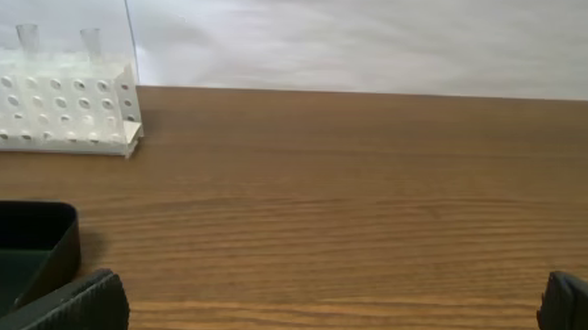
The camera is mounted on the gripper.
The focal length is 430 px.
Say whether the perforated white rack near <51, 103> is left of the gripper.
Yes.

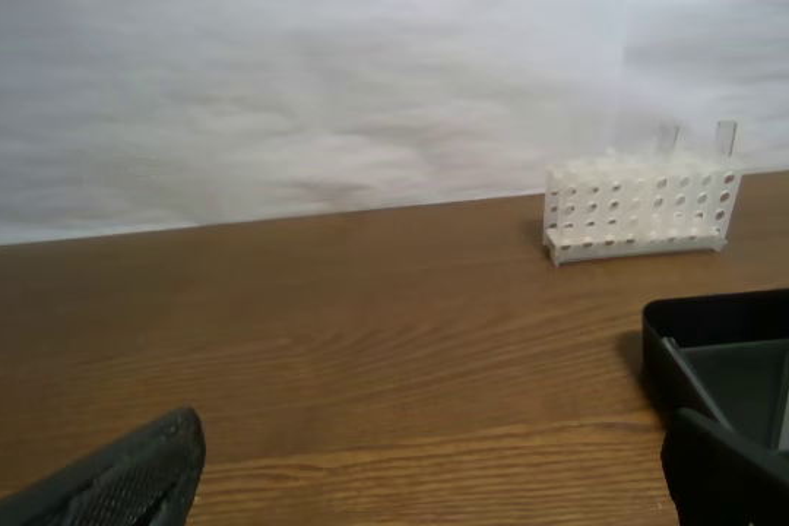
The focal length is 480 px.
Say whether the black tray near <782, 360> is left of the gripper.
No.

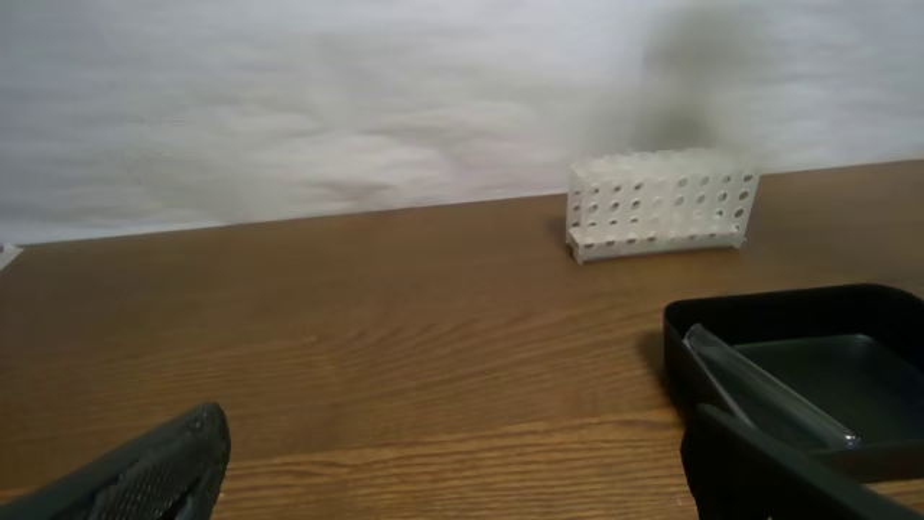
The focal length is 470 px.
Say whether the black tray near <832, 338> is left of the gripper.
No.

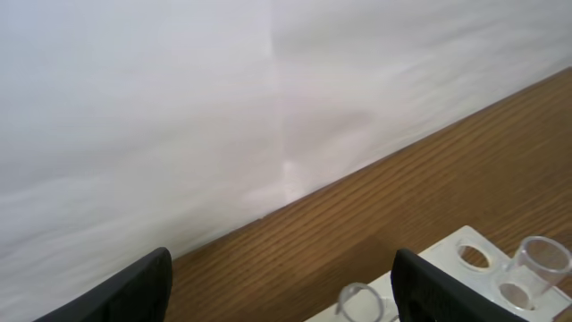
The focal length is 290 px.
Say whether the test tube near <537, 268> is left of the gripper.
No.

